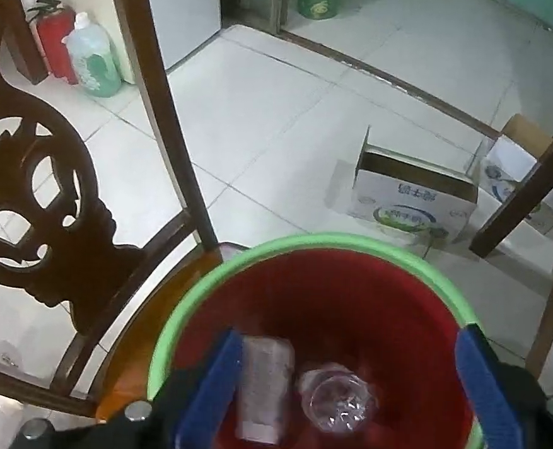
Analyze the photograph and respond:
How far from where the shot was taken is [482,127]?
128.1 cm

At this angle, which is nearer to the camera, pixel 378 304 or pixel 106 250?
pixel 378 304

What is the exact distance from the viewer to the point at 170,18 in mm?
1282

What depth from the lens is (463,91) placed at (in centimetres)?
138.1

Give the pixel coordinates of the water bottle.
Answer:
(338,397)

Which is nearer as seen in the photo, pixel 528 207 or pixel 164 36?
pixel 528 207

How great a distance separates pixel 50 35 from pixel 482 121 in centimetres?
175.2

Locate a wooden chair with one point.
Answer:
[5, 164]

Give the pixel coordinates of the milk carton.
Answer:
(263,391)

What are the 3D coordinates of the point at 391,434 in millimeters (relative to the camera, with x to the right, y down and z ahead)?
(94, 186, 296)

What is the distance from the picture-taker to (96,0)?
3.602 feet

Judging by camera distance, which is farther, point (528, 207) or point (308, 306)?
point (528, 207)

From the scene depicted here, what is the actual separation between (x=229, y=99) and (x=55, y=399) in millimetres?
1157

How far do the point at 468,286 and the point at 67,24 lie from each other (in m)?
1.654

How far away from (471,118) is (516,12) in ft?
4.327

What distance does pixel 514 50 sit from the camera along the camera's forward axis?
1586 millimetres

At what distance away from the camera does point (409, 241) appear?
1044 mm

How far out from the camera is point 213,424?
0.088 m

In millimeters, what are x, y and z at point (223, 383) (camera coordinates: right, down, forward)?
(-16, 43, 99)

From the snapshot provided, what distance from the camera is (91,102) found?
4.525 feet
